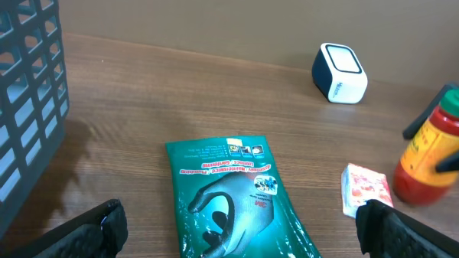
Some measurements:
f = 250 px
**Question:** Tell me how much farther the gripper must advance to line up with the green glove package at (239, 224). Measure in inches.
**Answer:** That'd be 4.2 inches.

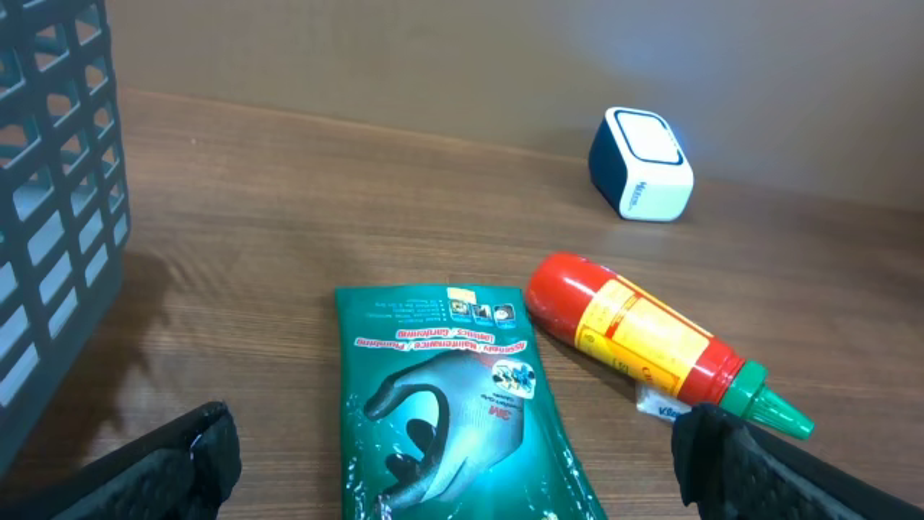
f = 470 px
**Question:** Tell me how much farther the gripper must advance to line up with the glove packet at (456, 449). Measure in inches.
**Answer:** That'd be 4.2 inches.

